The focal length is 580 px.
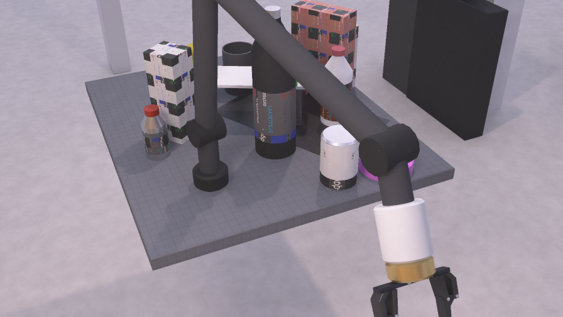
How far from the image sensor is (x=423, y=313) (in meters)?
1.811

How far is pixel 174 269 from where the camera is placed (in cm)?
198.4

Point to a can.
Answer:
[338,158]

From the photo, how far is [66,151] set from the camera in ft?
8.527

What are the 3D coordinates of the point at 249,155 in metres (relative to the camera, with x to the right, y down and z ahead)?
(-0.069, -0.007, 1.245)

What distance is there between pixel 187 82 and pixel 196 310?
877mm

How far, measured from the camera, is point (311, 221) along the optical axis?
1.101 meters

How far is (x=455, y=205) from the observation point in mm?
2249

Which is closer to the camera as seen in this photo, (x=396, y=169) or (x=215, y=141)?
(x=396, y=169)

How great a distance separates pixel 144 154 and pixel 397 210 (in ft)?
2.258

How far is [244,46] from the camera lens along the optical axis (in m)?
1.469

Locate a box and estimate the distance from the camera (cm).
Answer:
(171, 85), 120.5 cm

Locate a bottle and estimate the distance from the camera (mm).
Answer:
(155,134), 1195 mm

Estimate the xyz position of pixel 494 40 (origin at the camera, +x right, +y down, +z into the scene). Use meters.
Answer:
(0.870, -0.480, 2.381)

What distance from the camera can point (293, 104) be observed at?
1.178 metres

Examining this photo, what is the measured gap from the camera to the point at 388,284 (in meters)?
0.743

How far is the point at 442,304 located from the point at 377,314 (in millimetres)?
97

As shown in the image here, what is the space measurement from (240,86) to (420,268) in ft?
2.263

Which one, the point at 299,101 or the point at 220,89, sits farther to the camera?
the point at 220,89

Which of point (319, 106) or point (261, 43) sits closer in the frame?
point (261, 43)
